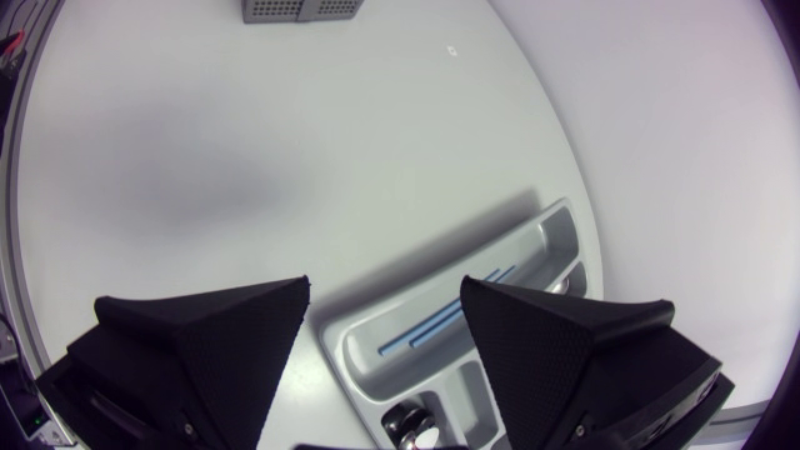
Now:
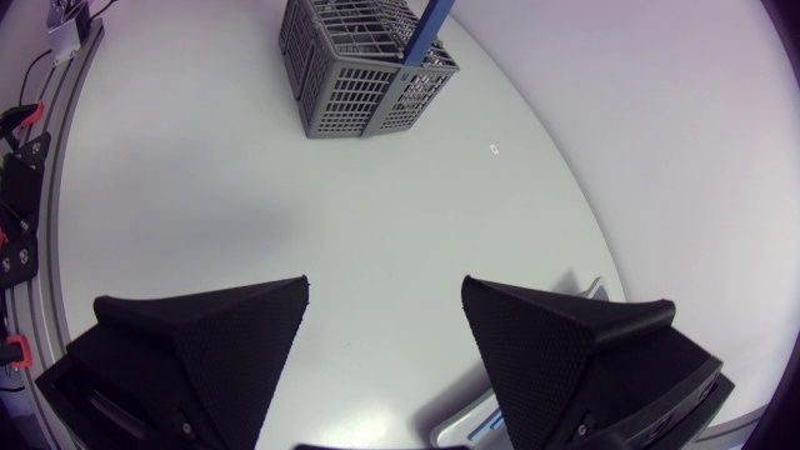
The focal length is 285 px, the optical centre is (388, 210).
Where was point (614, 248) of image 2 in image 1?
[591, 184]
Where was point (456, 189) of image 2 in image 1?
[397, 75]
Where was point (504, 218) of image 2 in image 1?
[452, 113]
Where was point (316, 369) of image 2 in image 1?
[208, 231]
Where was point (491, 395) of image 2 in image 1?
[402, 293]
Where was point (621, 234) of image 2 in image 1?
[600, 170]
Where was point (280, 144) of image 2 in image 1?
[218, 29]
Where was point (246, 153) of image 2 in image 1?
[186, 37]
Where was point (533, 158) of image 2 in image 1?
[501, 70]
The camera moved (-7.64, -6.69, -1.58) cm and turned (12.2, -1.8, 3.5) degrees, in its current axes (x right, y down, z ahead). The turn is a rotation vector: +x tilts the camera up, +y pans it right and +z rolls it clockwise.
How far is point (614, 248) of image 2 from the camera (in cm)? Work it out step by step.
Match in image 1: (591, 184)
Lens distortion: too large to triangulate
Depth by eye ≈ 52.2 cm
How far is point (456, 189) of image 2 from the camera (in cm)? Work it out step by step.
Match in image 1: (397, 75)
Lens distortion: too large to triangulate
Depth by eye ≈ 36.7 cm
